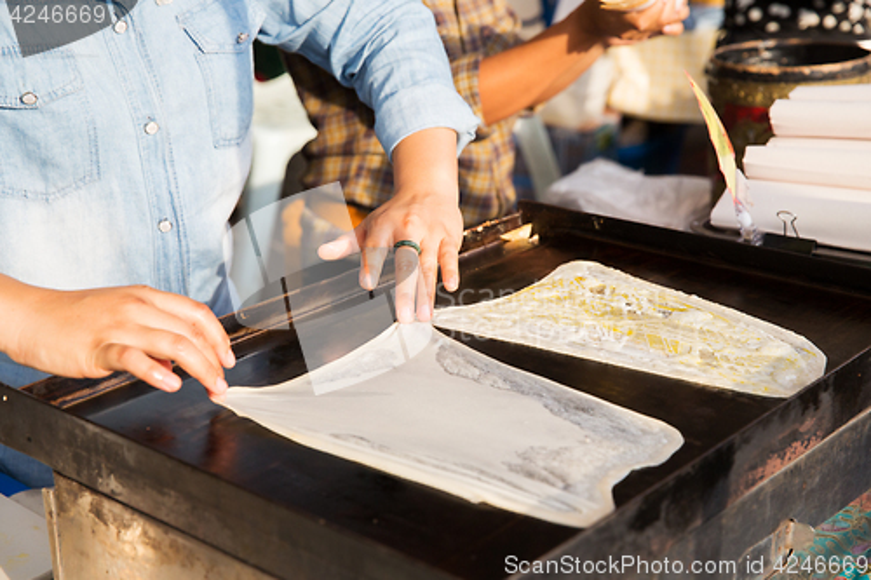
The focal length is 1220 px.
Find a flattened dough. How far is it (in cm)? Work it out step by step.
Location: (465, 425)
Edge pixels: (229, 391), (664, 460)
Span in pixels = sqrt((664 - 229)**2 + (460 - 391)**2) = 440 px
Physical span ~ 36.0 cm
Distance = focal length * physical span / span in pixels = 1220 * 36.0 / 440 = 99.8 cm
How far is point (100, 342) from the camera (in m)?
0.966
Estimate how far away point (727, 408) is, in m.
1.011
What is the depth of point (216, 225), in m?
1.335
